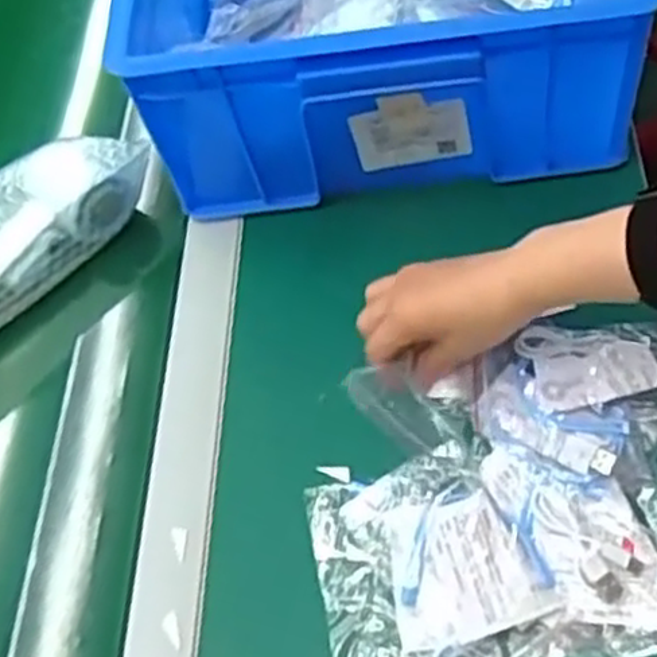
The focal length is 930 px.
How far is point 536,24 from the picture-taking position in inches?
20.86

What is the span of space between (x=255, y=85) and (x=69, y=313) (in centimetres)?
25.2

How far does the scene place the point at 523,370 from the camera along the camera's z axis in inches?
22.89

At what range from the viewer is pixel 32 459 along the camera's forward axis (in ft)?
3.082

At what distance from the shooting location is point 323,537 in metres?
0.558

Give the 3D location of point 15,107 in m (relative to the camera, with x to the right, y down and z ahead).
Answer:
(-0.515, -0.368, 1.546)

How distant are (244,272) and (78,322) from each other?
14.5 cm

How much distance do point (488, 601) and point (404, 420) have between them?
114 millimetres

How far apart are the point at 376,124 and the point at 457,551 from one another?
0.917 feet

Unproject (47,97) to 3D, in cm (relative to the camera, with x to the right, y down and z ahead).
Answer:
(-46.3, -38.4, 154.3)

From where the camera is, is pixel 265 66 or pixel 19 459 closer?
pixel 265 66

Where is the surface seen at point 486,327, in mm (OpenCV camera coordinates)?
(92, -1, 533)

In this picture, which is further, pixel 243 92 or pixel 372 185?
pixel 372 185

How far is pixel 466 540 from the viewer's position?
52.8cm

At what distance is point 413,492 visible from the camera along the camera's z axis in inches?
21.56

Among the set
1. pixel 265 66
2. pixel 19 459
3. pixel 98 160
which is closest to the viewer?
pixel 265 66

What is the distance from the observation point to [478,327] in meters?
0.534

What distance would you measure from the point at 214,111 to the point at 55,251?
16.5cm

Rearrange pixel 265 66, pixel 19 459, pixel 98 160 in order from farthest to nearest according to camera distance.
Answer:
pixel 19 459
pixel 98 160
pixel 265 66

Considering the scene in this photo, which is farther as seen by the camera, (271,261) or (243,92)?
(271,261)

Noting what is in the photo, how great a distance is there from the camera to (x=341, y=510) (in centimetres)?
55.9

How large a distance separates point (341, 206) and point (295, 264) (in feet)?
0.178

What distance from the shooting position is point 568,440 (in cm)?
54.2
